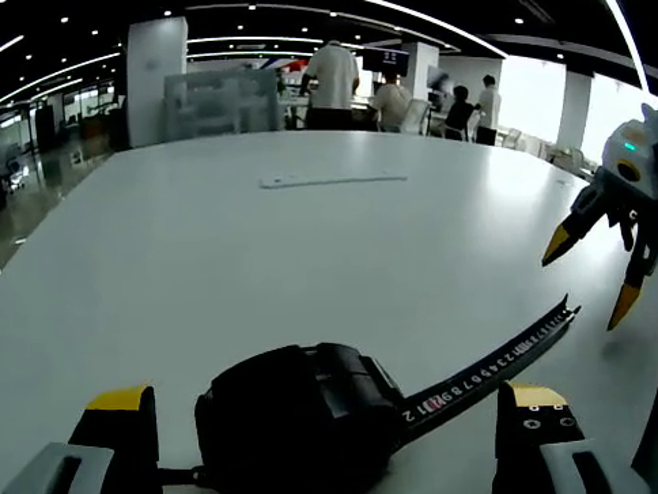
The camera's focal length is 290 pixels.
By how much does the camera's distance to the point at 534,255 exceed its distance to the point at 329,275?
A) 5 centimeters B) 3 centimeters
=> A) 5 centimeters
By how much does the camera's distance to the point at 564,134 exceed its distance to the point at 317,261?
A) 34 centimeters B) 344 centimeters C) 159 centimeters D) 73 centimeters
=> B) 344 centimeters
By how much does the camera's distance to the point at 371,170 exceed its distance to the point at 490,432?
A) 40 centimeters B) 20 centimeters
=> A) 40 centimeters
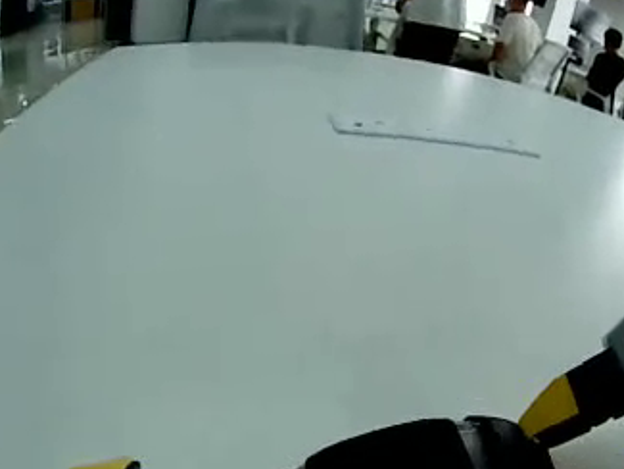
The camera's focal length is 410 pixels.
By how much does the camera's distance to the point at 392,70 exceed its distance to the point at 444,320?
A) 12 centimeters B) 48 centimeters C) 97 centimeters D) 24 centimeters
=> B) 48 centimeters
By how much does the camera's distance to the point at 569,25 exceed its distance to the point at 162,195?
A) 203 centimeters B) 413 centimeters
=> B) 413 centimeters
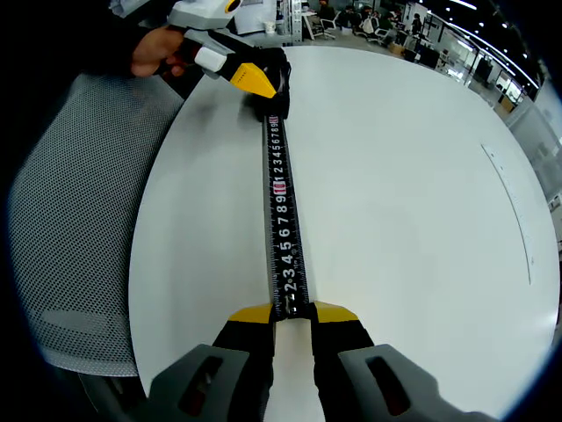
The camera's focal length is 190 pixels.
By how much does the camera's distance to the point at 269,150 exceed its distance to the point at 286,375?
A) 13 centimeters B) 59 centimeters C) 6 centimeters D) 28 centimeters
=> C) 6 centimeters
